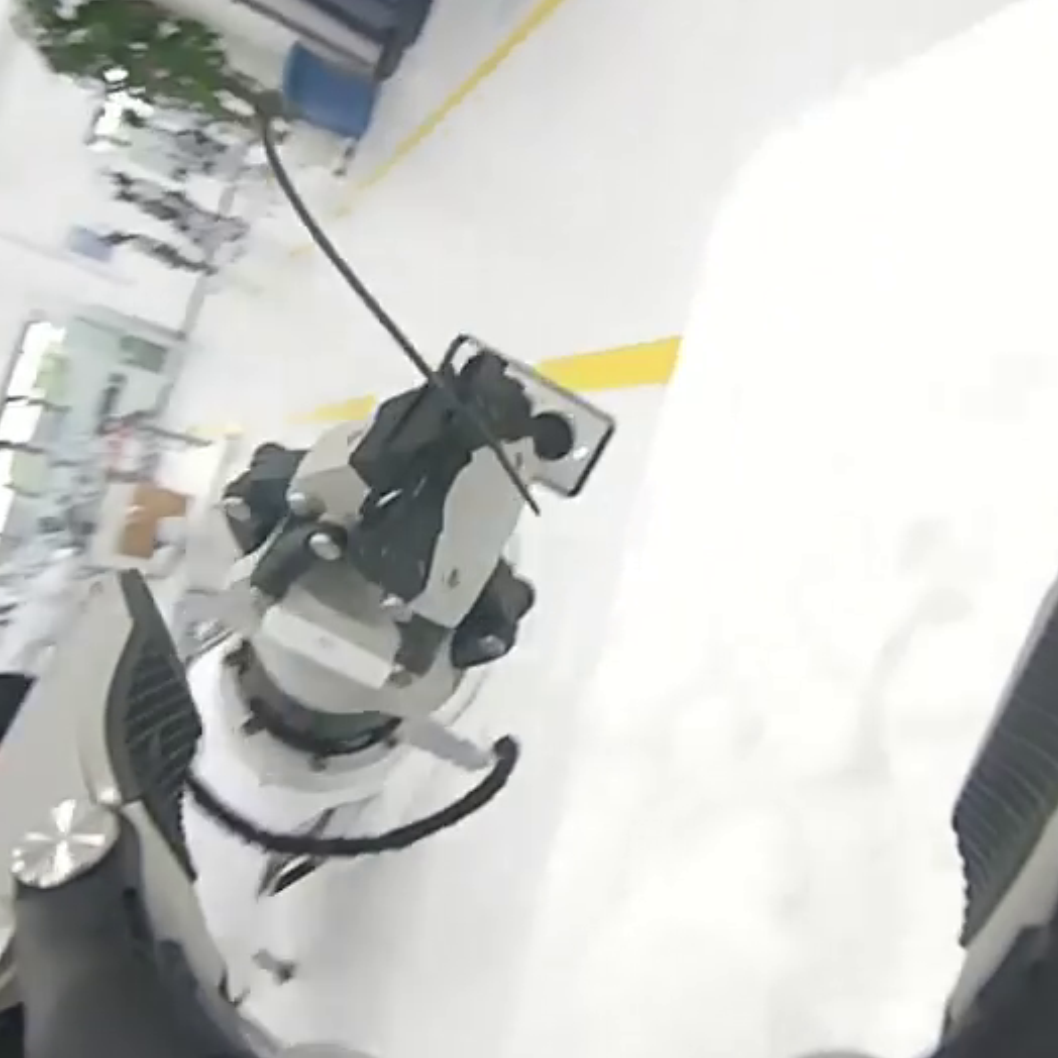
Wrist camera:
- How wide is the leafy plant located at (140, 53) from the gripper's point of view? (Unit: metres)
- 0.565 m
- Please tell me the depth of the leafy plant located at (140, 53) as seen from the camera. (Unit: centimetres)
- 514.7 cm
